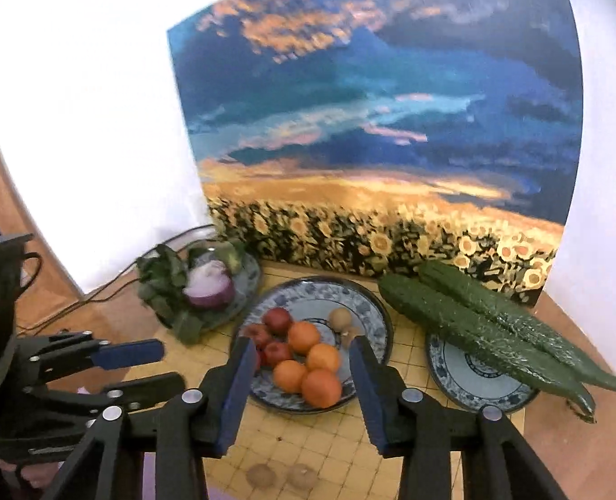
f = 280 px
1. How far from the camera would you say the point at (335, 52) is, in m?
0.224 m from the camera.
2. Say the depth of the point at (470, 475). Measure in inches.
1.8 in or so.
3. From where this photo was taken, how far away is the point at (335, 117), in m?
The point at (335, 117) sits about 0.267 m away.
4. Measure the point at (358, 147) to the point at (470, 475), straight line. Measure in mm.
Somewhere around 285 mm.
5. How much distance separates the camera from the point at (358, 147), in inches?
Maybe 10.8 in.
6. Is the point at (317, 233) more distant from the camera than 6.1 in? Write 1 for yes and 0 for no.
1
